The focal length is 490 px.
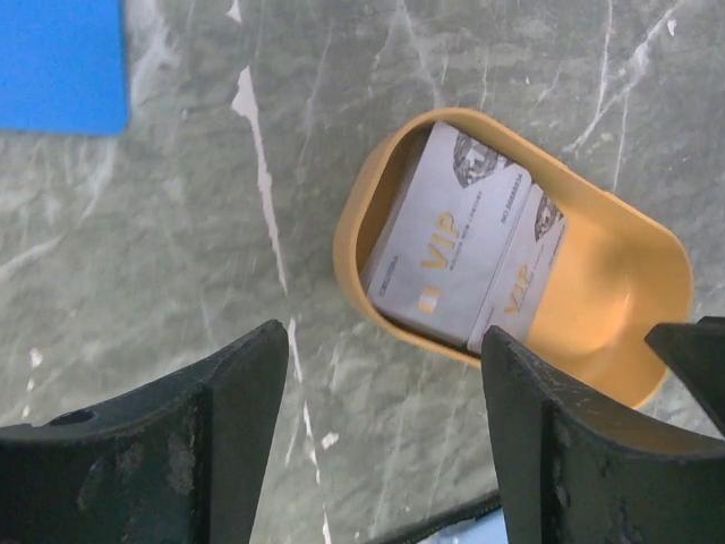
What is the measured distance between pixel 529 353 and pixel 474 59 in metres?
0.19

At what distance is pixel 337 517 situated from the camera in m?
0.24

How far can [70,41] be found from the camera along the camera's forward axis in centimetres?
19.6

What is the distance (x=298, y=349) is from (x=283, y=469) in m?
0.06

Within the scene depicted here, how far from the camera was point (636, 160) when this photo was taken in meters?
0.28

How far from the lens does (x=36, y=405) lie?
20.5cm

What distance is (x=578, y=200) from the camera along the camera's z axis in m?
0.24

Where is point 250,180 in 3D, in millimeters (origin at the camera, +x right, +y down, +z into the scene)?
(-49, -41, 223)

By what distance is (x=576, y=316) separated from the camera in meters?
0.27

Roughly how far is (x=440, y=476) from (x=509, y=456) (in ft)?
0.56

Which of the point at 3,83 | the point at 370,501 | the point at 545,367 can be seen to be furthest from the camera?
the point at 370,501

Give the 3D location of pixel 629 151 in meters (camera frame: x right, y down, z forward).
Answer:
(0.162, -0.073, 0.283)

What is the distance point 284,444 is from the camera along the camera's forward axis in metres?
0.23

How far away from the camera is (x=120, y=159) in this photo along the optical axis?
208 mm

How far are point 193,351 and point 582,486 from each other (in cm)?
18.9

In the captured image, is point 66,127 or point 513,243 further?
point 513,243

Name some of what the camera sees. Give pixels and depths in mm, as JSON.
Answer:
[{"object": "credit cards", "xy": [457, 238], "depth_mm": 218}]

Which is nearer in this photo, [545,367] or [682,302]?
[545,367]
